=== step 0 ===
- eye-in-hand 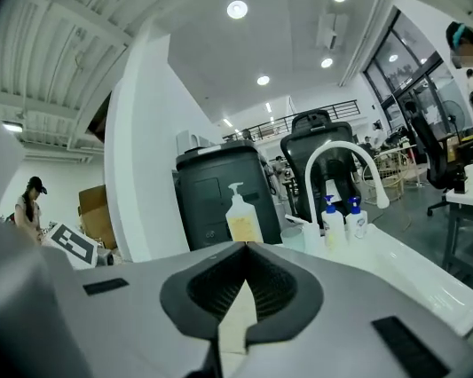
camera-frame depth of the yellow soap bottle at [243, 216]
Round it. 17 in.
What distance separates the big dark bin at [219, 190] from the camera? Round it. 29 in.
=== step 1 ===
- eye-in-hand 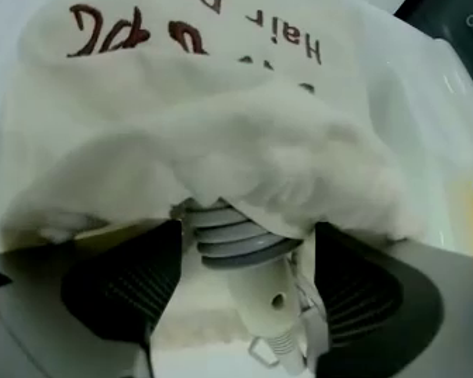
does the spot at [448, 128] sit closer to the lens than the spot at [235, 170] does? No.
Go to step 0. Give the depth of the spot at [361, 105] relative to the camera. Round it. 146 in.
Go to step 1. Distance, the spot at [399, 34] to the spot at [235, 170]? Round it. 9 in.
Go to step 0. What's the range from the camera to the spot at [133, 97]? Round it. 20 in.
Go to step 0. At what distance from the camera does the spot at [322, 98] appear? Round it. 180 in.
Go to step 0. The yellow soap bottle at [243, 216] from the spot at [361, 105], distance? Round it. 287 in.
